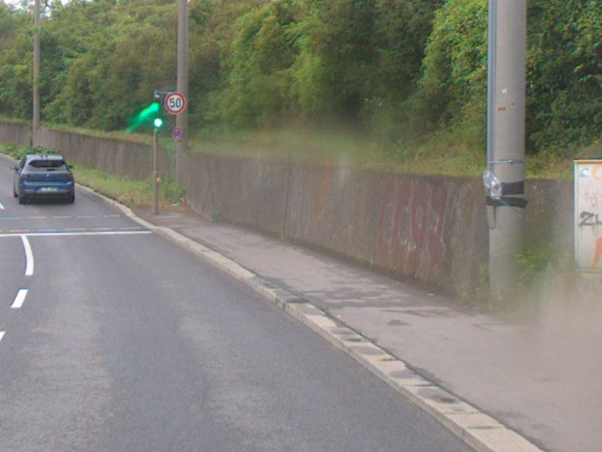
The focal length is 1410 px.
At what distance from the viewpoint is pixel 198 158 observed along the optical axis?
1607 inches

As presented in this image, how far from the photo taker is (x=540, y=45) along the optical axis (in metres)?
18.1

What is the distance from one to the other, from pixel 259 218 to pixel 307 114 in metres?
5.11

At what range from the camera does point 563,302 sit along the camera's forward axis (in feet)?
49.3

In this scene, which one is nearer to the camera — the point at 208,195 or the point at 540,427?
the point at 540,427

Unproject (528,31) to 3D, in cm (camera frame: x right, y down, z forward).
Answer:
(300, -244, 1888)

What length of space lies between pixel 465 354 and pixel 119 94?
1722 inches

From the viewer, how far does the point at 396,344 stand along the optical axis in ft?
40.8

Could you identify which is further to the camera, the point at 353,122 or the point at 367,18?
the point at 353,122

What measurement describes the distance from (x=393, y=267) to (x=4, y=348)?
27.9 ft

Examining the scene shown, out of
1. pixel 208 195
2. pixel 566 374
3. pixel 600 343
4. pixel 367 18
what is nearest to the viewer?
pixel 566 374

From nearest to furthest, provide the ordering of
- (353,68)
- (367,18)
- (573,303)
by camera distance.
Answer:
(573,303) → (367,18) → (353,68)

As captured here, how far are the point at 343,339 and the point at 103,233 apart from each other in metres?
19.8

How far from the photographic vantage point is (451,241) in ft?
57.7

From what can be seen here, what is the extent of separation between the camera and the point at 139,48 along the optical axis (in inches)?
2015

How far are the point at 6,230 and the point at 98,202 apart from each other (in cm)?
898

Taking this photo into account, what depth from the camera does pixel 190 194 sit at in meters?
41.5

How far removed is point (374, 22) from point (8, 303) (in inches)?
433

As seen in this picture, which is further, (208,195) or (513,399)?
(208,195)

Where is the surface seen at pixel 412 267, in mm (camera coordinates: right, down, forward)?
(1509, 535, 19500)

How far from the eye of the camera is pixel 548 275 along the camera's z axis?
1528 cm

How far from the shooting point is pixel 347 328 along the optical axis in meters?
13.8

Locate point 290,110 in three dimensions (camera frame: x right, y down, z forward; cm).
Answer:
(-28, -292, 3762)
